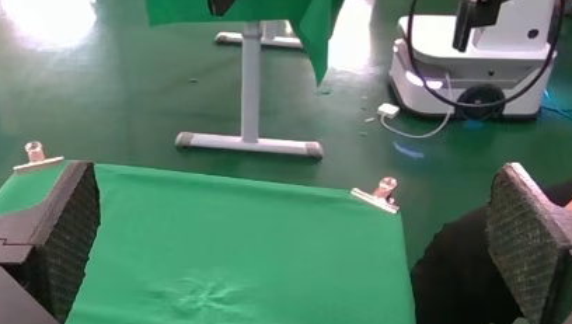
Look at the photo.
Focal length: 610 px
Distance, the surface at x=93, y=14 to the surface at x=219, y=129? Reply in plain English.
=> Around 1.27 m.
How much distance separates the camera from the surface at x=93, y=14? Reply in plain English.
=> 3.10 m or so.
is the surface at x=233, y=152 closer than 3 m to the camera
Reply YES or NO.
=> YES.
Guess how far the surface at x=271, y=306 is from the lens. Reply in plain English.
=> I'd estimate 0.77 m.
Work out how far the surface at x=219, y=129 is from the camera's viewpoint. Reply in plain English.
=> I'd estimate 2.30 m.
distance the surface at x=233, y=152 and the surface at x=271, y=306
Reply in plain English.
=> Straight line: 1.42 m.
